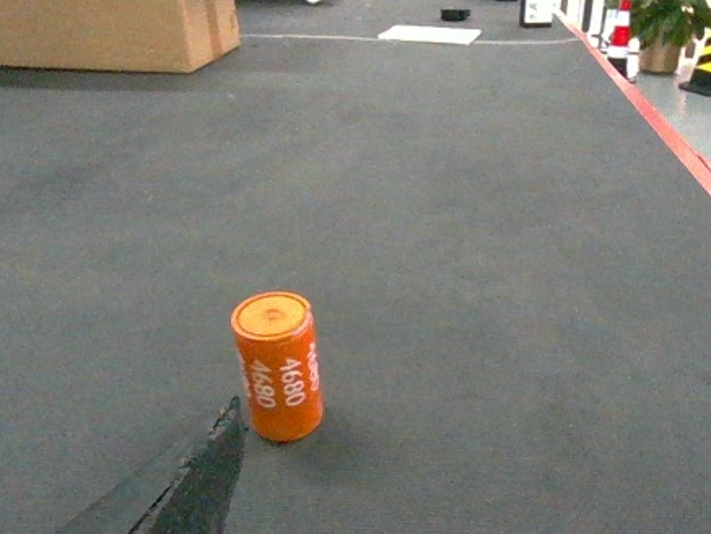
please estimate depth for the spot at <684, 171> about 768 millimetres
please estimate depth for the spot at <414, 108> about 1003 millimetres
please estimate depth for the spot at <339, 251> about 607 millimetres
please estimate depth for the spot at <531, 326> about 490 millimetres
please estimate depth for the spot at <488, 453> about 380 millimetres
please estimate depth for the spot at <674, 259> about 576 millimetres
